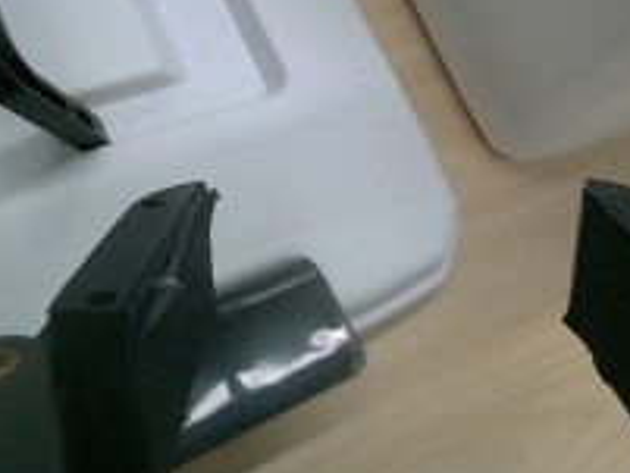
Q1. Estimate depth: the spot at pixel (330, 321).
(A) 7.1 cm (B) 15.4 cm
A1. B

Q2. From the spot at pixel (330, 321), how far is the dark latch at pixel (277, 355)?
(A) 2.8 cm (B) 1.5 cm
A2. B

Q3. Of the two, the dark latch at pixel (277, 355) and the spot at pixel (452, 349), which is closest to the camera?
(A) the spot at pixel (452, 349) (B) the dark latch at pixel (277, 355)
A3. B

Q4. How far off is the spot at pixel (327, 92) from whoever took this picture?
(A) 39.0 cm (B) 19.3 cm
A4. B

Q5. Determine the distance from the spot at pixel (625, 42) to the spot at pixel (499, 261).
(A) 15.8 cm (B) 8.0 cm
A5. B

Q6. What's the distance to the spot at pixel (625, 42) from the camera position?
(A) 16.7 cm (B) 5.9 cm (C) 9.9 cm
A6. A

